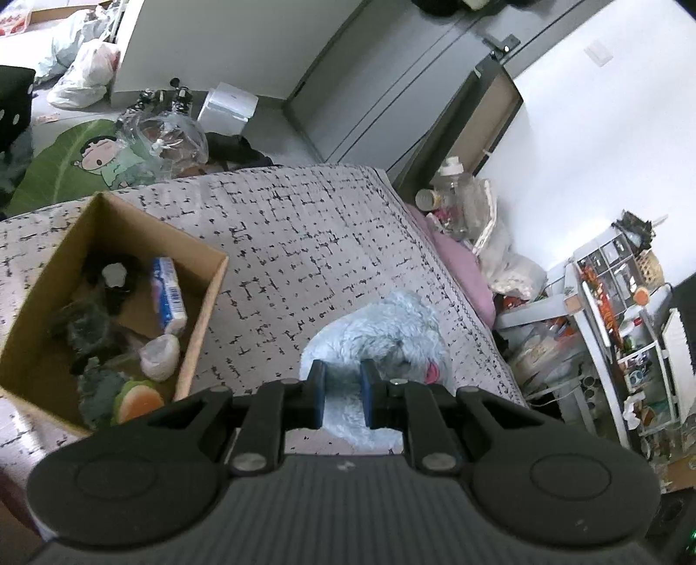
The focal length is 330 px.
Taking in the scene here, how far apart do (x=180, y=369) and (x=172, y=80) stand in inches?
48.22

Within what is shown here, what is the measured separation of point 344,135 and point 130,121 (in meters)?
0.89

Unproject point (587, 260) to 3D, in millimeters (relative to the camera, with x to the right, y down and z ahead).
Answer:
(686, -86, 726)

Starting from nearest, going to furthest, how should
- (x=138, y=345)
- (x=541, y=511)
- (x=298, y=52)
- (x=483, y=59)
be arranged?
(x=541, y=511), (x=138, y=345), (x=483, y=59), (x=298, y=52)

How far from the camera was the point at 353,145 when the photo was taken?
130.5 centimetres

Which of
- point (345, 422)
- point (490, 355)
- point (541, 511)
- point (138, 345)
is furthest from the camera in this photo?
point (490, 355)

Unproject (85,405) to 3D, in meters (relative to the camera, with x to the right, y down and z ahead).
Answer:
(-0.219, 0.097, 0.196)

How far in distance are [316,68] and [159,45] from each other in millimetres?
774

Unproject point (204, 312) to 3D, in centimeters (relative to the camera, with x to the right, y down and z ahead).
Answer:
(-11.9, 1.9, 25.7)

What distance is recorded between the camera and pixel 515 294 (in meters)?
0.78

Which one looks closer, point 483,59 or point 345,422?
point 345,422

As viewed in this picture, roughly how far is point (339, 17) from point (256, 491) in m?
1.61

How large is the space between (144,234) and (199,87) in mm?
1205

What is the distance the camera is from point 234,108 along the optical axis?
1049 mm

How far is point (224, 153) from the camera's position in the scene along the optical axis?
3.399ft

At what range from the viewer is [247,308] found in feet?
1.22

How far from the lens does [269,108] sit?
4.638 feet

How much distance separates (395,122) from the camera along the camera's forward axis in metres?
1.16

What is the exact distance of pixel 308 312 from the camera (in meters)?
0.42

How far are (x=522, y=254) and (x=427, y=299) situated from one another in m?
0.62

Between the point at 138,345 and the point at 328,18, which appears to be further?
the point at 328,18

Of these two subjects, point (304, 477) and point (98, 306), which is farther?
point (98, 306)

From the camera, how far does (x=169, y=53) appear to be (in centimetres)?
82.0
